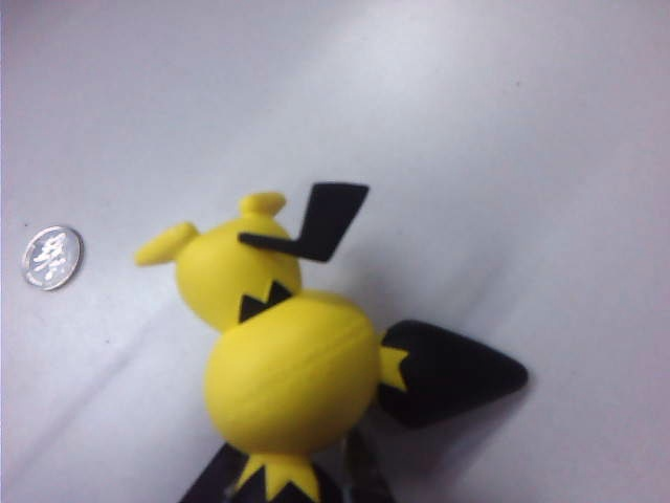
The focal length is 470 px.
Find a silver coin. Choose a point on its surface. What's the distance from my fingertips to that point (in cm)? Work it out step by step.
Where the fingertips would meet: at (296, 435), depth: about 9.6 cm
Silver coin: at (51, 257), depth: about 13.3 cm
Forward = object depth - fingertip depth = 13.3 - 9.6 = 3.7 cm
Right of the fingertips: about -7.1 cm
Down from the fingertips: about -3.5 cm
Distance = sqrt(forward^2 + right^2 + down^2) = sqrt(3.7^2 + (-7.1)^2 + (-3.5)^2) = 8.7 cm
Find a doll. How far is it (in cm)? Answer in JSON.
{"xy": [284, 357], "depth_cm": 7.8}
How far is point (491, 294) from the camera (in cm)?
10.5
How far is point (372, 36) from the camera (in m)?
0.130
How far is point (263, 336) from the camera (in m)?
0.080
